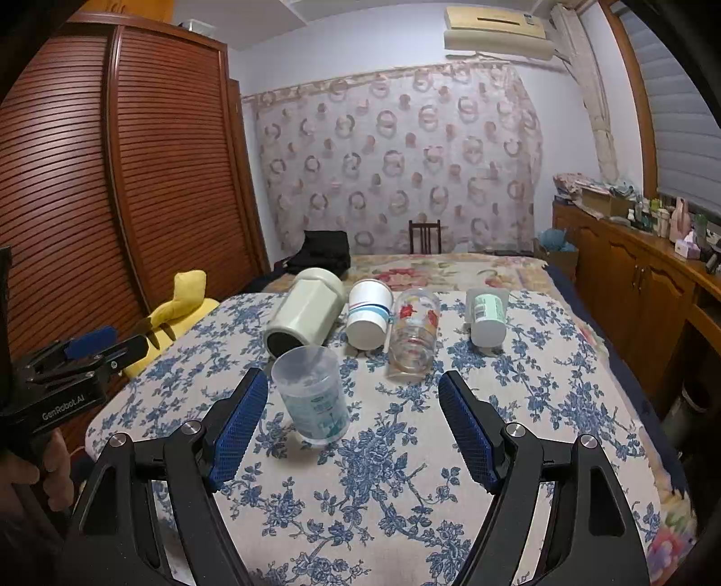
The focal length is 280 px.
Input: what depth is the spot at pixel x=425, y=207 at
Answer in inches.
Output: It's about 78.8 in away.
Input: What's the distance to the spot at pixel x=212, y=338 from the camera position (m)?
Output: The depth is 0.438 m.
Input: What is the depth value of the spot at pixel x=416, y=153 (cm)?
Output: It's roughly 183.8 cm from the lens.
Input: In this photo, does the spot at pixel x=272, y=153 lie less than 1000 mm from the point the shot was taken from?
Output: No.
